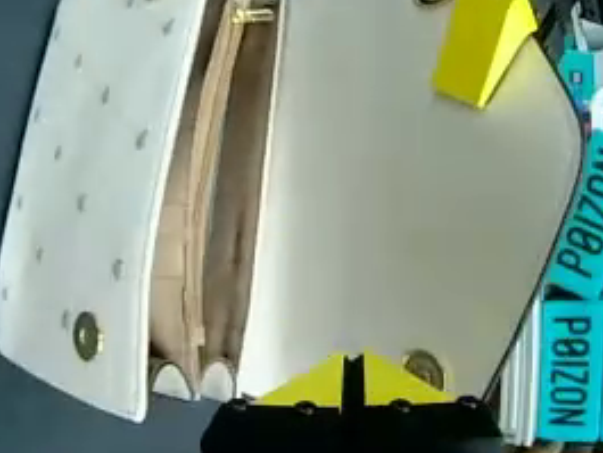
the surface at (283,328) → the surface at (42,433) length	7 inches.
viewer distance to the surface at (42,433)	9 inches.
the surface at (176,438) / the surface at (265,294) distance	7 inches.
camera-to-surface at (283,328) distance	7 inches.
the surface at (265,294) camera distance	7 inches.
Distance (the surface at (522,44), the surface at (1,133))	10 inches.
